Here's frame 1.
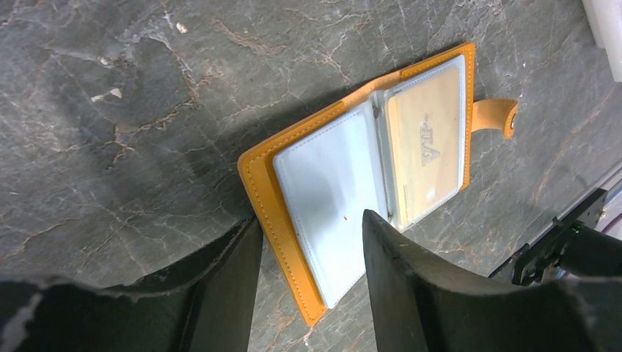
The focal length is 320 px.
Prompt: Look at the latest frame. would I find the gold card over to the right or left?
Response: right

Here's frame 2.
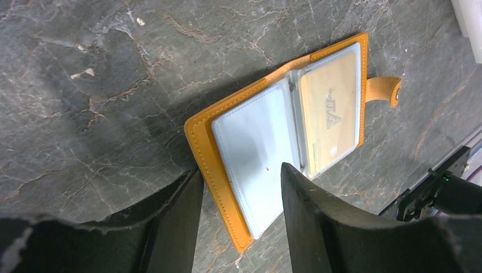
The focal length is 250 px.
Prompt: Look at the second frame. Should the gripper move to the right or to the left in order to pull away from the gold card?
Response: left

